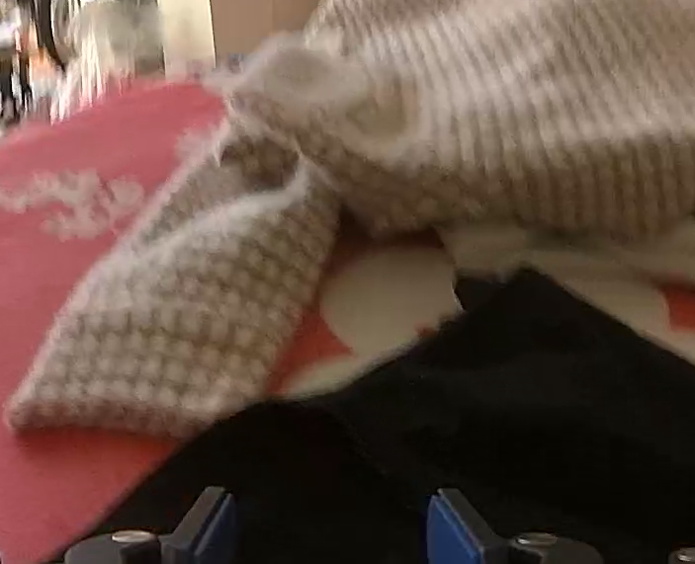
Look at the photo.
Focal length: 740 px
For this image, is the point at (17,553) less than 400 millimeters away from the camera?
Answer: Yes
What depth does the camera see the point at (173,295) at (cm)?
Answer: That's 33.7 centimeters.
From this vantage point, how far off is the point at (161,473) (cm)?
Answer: About 27.3 centimeters from the camera.
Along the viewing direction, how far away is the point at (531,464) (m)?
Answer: It's about 0.262 meters away.
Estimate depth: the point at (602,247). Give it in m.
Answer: 0.395 meters or so.
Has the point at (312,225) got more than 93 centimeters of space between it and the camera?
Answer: No
